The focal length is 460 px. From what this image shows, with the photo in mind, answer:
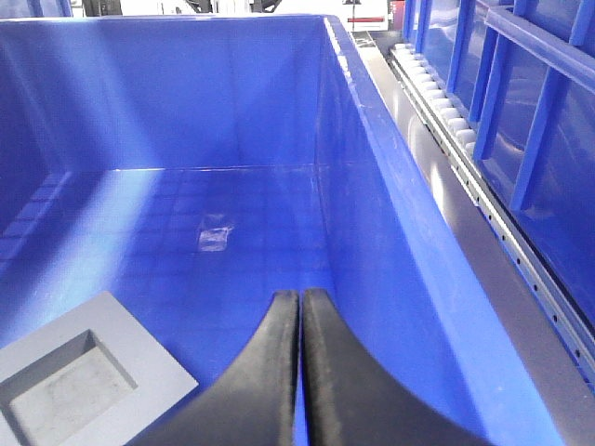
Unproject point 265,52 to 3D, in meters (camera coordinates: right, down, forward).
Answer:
(-0.034, -0.161, 0.480)

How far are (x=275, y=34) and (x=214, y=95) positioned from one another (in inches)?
3.65

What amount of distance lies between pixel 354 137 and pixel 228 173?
0.287 metres

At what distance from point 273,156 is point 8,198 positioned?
0.914 feet

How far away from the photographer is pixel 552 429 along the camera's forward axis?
0.360ft

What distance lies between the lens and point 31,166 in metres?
0.505

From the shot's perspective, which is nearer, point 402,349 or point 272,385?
point 272,385

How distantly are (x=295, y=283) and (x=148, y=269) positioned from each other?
131 millimetres

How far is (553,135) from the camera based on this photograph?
39.4 cm

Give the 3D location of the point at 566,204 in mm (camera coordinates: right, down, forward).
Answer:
(219, -2, 380)

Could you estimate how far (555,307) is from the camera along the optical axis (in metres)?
0.372

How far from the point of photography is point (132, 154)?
540 mm

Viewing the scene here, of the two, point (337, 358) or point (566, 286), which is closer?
point (337, 358)

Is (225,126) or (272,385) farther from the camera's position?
(225,126)

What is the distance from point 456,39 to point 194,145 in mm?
402

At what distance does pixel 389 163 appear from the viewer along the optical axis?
0.220 m

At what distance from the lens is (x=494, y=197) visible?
50.3 centimetres

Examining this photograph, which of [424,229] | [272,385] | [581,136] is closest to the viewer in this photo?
[272,385]

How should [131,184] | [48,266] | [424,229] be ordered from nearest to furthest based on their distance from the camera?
[424,229] < [48,266] < [131,184]

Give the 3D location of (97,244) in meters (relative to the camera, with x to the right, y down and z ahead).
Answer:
(-0.190, 0.035, 0.437)

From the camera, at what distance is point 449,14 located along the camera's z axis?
28.25 inches

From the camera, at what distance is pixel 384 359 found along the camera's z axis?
0.695 feet

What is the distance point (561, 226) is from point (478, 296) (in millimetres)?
291
